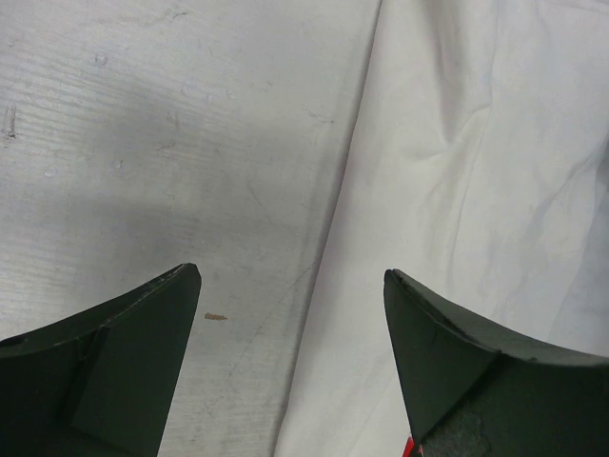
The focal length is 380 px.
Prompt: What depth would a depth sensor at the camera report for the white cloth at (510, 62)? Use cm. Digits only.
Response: 24.8

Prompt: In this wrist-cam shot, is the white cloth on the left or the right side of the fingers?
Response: right

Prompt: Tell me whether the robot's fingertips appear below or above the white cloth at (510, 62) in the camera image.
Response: below

